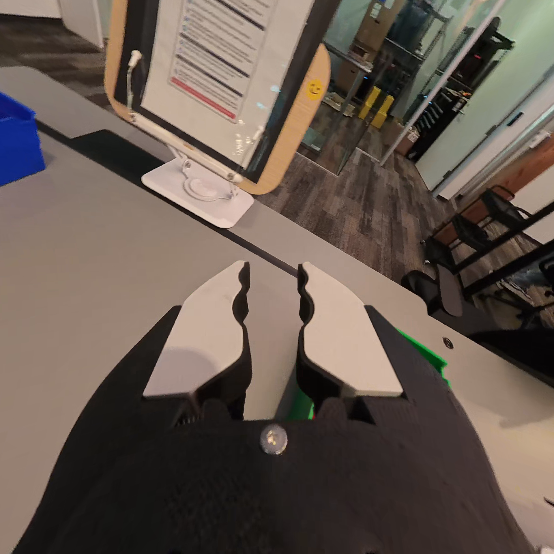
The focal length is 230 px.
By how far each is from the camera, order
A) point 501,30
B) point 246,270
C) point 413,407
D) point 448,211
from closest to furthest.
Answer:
point 413,407 < point 246,270 < point 448,211 < point 501,30

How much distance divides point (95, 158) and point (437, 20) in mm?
6263

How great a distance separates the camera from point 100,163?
0.50m

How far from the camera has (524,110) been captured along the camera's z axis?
8.781ft

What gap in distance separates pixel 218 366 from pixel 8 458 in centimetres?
33.6

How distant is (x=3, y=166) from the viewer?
1.222ft

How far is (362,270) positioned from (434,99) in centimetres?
535.0

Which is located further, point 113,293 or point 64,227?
point 64,227

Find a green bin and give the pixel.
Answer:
(422, 351)

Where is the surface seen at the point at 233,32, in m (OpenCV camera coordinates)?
(-0.062, -0.352, 0.334)

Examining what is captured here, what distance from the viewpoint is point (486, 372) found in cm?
62.7

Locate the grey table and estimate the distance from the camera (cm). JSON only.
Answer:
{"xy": [90, 254], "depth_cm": 37.8}

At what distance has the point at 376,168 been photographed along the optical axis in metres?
3.39

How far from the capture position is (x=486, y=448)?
48.5cm

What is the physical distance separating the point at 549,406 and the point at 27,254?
122.8 cm

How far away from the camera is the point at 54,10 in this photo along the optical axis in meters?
2.24

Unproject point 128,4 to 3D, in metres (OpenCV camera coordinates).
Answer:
(-0.221, -0.406, 0.346)

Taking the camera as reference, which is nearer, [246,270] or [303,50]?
[246,270]

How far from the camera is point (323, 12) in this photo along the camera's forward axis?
0.30 metres

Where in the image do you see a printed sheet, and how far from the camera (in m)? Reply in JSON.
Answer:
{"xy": [209, 75], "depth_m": 0.364}
